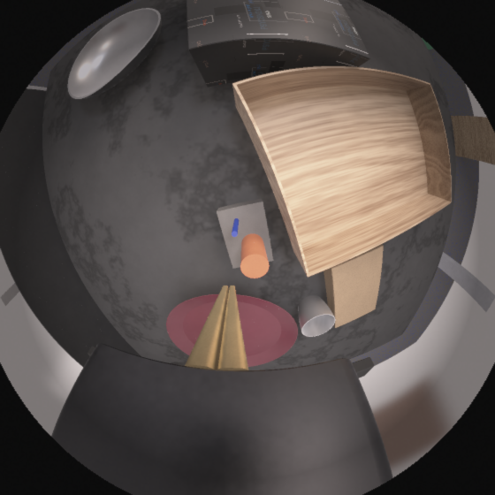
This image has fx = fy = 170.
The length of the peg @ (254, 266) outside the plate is 2.0 in.
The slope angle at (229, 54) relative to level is 90°.
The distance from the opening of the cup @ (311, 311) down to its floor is 1.8 in.
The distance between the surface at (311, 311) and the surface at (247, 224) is 6.7 in.
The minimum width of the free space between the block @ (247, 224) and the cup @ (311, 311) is 4.3 in.
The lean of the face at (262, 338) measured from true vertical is 90°.
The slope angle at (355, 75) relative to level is 90°.
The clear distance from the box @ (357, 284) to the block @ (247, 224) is 3.1 in.
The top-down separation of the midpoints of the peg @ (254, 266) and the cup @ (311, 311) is 6.8 in.
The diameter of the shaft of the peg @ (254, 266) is 1.1 in.
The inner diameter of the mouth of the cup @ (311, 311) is 2.2 in.
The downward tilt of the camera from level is 64°.
